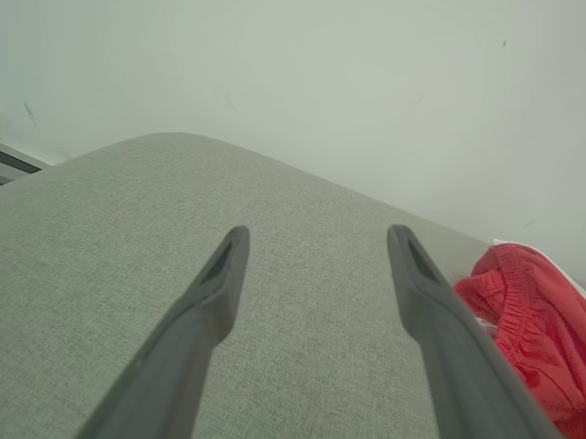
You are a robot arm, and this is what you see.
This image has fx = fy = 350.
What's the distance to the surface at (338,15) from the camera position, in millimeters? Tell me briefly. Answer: The camera is separated from the surface at (338,15) by 544 mm.
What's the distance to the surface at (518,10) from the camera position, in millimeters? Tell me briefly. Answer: The camera is separated from the surface at (518,10) by 473 mm.
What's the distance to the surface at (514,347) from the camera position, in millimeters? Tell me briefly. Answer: The camera is separated from the surface at (514,347) by 233 mm.
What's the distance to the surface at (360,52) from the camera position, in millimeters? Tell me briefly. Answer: The camera is separated from the surface at (360,52) by 556 mm.
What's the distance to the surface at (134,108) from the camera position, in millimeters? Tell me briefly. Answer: The camera is separated from the surface at (134,108) by 714 mm.
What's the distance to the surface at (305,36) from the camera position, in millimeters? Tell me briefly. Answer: The camera is separated from the surface at (305,36) by 570 mm.
